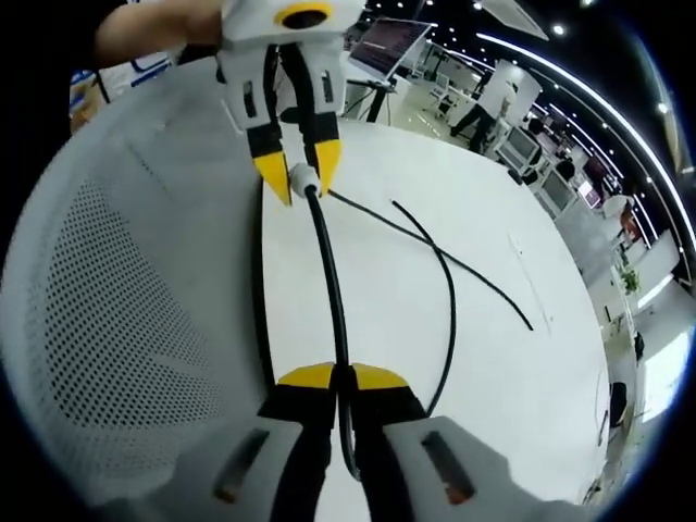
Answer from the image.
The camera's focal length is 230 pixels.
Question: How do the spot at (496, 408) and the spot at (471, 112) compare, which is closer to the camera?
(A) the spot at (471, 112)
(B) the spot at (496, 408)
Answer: B

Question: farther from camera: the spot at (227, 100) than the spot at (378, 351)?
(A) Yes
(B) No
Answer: B

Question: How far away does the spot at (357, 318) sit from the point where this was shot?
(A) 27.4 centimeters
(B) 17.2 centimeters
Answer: A

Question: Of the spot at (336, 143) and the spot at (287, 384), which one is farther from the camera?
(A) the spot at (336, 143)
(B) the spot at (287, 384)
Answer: A

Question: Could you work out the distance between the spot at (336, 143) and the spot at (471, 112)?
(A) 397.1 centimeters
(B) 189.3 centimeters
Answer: A

